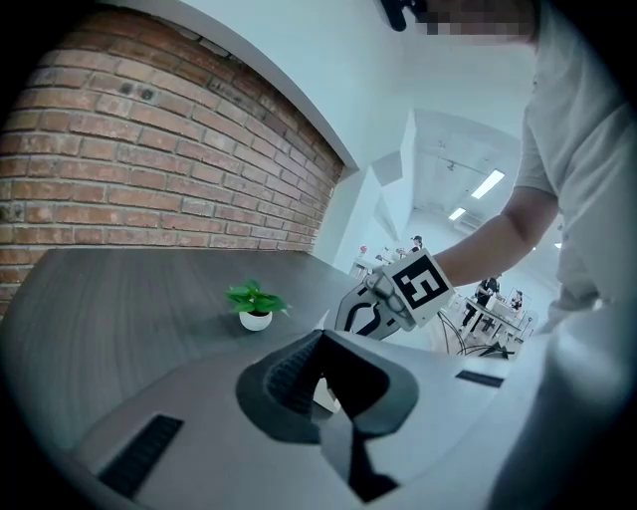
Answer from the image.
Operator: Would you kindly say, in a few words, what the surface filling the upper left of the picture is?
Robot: A brick wall
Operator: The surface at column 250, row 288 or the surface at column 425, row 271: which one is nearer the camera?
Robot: surface at column 425, row 271
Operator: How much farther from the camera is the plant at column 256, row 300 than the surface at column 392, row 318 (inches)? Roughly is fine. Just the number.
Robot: 2
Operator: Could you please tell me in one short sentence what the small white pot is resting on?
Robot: The small white pot is on the grey table.
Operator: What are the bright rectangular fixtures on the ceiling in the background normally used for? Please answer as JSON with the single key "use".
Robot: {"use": "lighting the room"}
